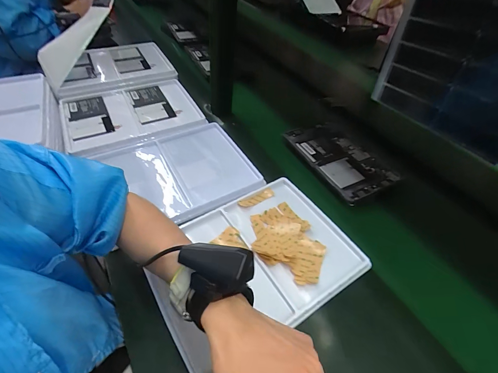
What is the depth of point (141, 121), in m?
0.73
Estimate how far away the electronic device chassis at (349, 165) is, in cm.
66.3
